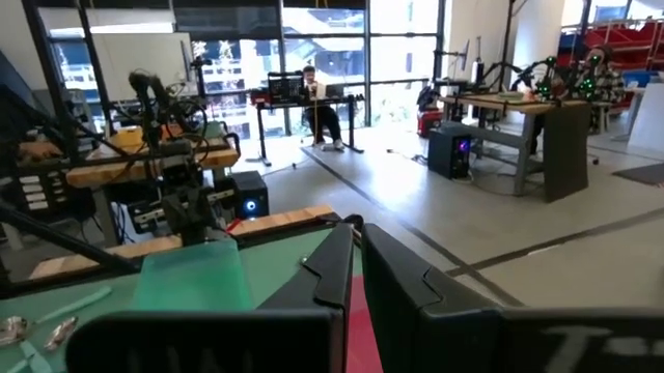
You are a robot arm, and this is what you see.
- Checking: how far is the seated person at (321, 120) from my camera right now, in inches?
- From the lens, the seated person at (321, 120) is about 121.7 inches away.
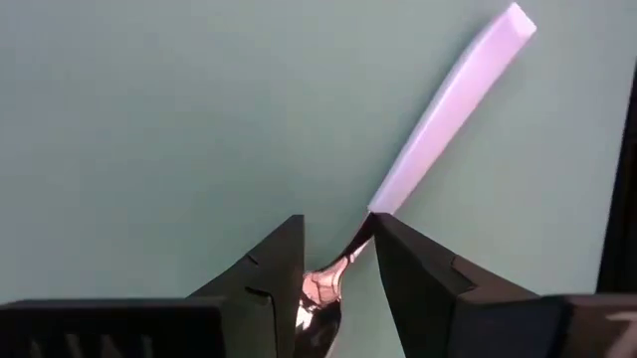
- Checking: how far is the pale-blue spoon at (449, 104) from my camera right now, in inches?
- From the lens, the pale-blue spoon at (449, 104) is about 4.6 inches away.
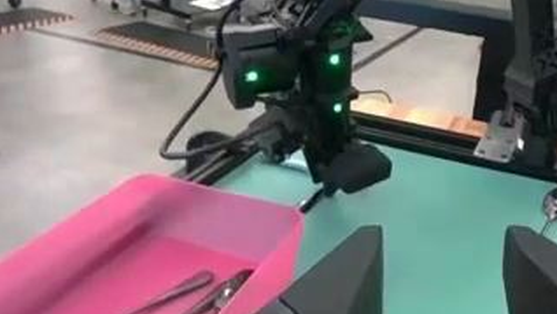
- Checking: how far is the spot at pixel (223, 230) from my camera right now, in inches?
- From the lens, the spot at pixel (223, 230) is about 23.3 inches away.
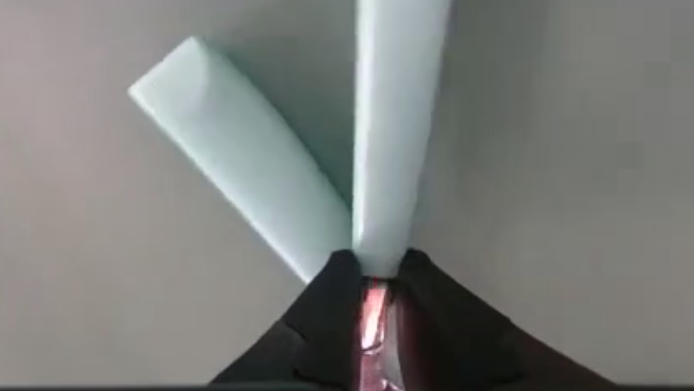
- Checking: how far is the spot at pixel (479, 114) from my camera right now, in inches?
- From the lens, the spot at pixel (479, 114) is about 4.8 inches away.
